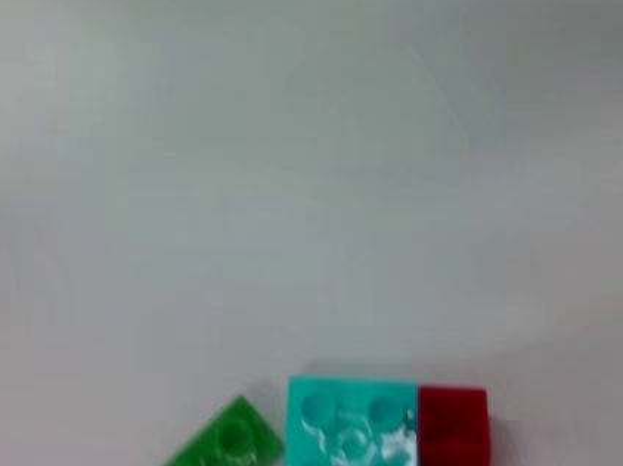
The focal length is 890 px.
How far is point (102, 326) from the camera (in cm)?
24.5
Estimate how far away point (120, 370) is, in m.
0.237
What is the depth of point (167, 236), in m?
0.254
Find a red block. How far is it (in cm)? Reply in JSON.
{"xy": [455, 425], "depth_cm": 20.6}
